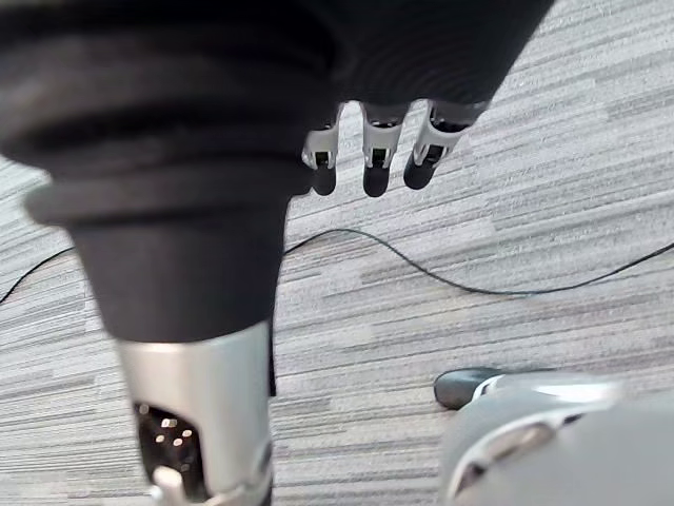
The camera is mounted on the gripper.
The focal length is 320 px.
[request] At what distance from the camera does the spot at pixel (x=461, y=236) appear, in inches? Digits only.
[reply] 24.0
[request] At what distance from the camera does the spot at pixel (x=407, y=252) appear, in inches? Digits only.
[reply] 25.1
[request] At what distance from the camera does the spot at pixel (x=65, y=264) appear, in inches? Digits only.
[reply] 34.2
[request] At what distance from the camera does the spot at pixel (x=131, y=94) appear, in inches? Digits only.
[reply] 3.2
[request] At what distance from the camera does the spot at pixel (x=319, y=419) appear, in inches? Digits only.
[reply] 25.0
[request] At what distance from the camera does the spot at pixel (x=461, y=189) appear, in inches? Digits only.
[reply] 24.7
